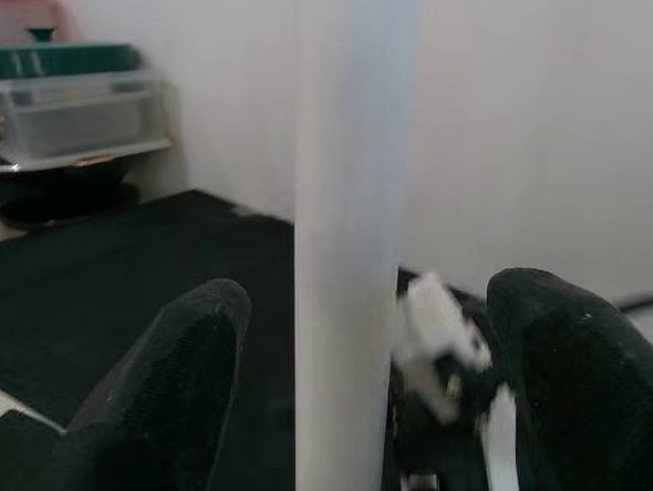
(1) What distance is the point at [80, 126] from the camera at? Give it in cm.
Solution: 86.3 cm
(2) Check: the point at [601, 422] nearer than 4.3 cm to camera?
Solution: no
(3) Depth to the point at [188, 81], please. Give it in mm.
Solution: 857 mm
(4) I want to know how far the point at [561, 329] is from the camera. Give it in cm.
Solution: 7.4 cm
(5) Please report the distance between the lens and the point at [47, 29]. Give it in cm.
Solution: 100.4 cm
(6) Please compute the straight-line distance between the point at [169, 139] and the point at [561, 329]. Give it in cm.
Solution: 99.0 cm
